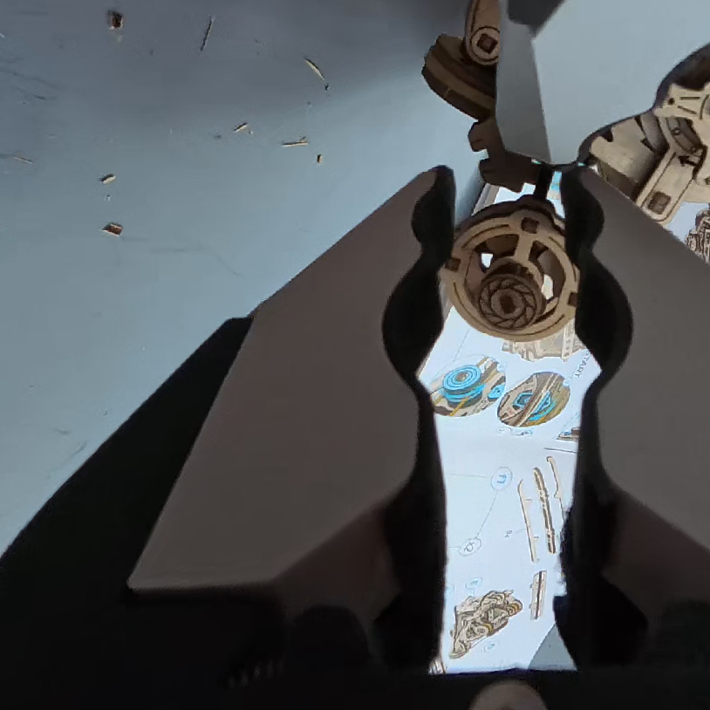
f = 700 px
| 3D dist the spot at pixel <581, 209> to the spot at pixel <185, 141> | 12.4 centimeters. |
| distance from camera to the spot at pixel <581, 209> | 11.7 centimeters. |
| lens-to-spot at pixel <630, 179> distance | 12.9 centimeters. |
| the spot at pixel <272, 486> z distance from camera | 8.0 centimeters. |
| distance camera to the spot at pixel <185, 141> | 20.2 centimeters. |
